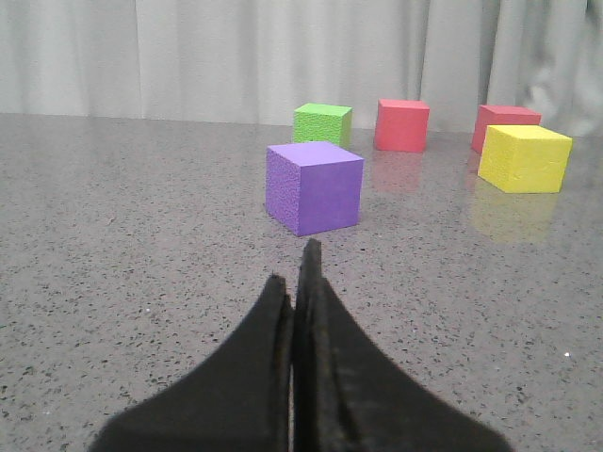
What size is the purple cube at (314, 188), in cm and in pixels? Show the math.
Real size: about 8.2 cm
Edge pixels: (266, 188), (360, 188)
Size in the image = 360 - 266 = 94 px
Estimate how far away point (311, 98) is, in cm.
74.0
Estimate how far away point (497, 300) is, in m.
0.297
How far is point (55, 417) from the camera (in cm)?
19.6
